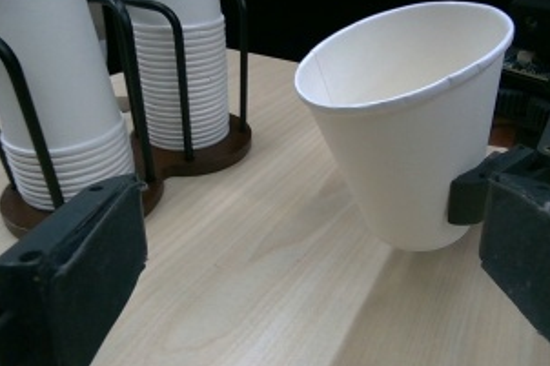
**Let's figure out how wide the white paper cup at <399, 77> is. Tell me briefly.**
Just about 2.9 inches.

